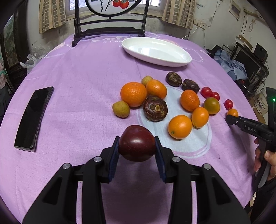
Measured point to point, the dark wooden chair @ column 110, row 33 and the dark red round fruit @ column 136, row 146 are 56 cm apart.
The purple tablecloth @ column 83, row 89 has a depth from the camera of 20 cm.
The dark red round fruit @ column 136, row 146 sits 10 cm from the camera.
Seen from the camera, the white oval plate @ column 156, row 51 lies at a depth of 35 cm.
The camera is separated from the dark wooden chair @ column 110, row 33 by 41 cm.
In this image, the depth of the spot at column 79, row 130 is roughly 15 cm.
